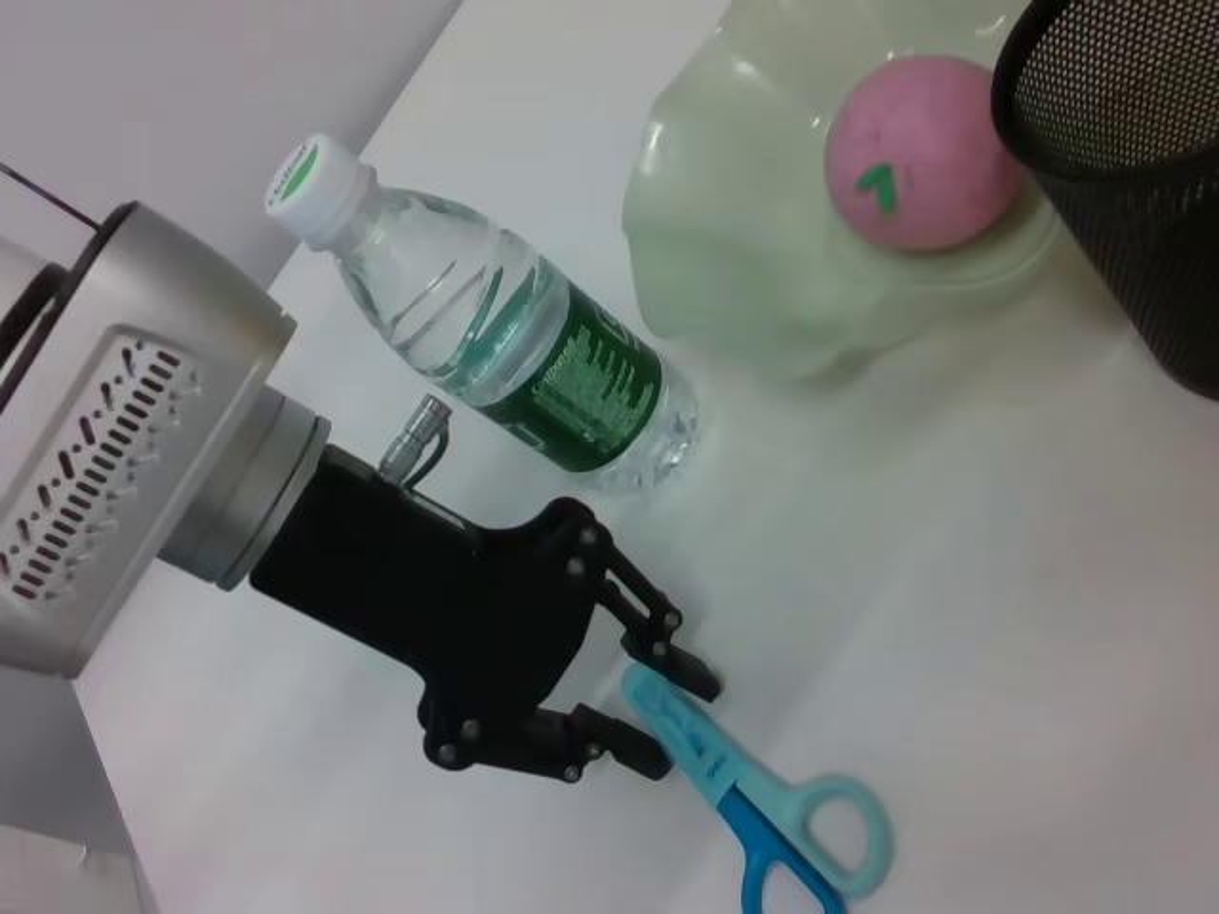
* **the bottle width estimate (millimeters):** 58
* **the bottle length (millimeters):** 178
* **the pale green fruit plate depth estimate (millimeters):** 442
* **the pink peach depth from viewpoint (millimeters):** 371
